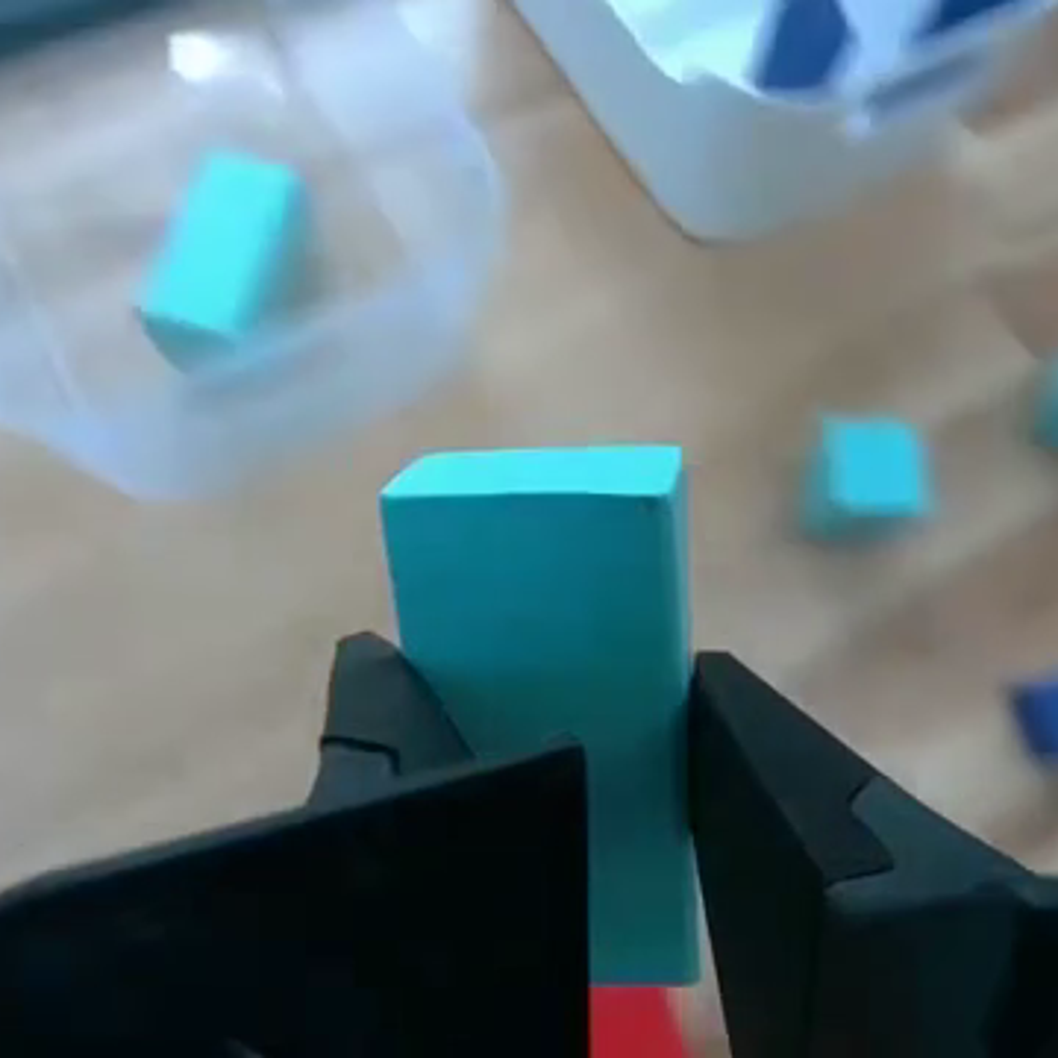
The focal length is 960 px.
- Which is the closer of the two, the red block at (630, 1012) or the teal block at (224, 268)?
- The red block
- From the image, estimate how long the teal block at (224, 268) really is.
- About 7 centimetres
